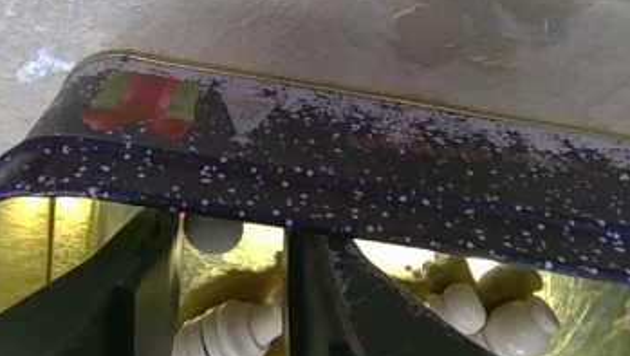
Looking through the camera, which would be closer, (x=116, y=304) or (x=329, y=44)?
(x=116, y=304)

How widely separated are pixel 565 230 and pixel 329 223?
39 mm

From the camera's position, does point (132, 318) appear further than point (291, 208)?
No

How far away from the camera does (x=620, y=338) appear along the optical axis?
190 millimetres

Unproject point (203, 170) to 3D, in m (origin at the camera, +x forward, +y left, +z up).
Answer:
(0.123, 0.018, 0.001)

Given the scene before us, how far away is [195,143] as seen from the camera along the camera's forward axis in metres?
0.129

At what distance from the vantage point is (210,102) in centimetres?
14.6

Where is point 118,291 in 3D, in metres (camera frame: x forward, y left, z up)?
(0.096, 0.024, -0.014)

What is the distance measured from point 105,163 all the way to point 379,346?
0.191 feet

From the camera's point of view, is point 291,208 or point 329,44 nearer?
point 291,208

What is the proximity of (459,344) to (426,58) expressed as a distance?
0.291 feet

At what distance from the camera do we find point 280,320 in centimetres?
17.4

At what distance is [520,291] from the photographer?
0.590 ft

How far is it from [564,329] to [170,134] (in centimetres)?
11.0

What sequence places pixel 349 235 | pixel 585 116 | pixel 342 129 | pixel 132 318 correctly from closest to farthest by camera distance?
pixel 132 318, pixel 349 235, pixel 342 129, pixel 585 116

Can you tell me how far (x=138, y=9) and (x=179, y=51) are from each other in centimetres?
1.2

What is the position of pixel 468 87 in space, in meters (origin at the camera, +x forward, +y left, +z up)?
(0.165, -0.032, 0.019)

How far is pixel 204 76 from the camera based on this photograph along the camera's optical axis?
15.6 centimetres

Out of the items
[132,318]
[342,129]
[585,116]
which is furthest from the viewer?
[585,116]

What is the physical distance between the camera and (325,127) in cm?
14.5

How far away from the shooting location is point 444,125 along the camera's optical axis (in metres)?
0.155

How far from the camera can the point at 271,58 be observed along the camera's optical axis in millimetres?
162

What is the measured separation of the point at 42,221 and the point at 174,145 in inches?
2.45
